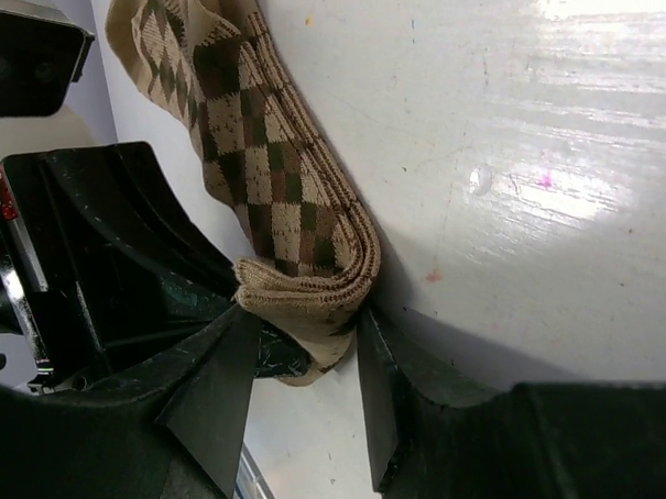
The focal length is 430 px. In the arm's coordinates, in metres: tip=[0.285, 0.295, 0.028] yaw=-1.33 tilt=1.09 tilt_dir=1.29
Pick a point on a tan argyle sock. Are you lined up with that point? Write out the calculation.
Tan argyle sock: at (197, 53)
Where the gripper would land if it went straight down: (351, 294)
Offset right in the image ≈ -0.068 m
Offset up in the image ≈ 0.082 m
Image right, in the arm's axes = (cos(yaw), sin(yaw)) = (cos(-1.33), sin(-1.33)) = (0.238, -0.971)
Image up, in the arm's axes = (-sin(yaw), cos(yaw)) = (0.971, 0.238)
Move = offset right × image right + offset up × image up = -0.068 × (0.238, -0.971) + 0.082 × (0.971, 0.238) = (0.063, 0.086) m
New position = tip + move = (0.285, 0.295) + (0.063, 0.086) = (0.348, 0.381) m
Distance to move = √(0.063² + 0.086²) = 0.107 m
Lined up (within 0.02 m)? 0.107 ≥ 0.02, so no
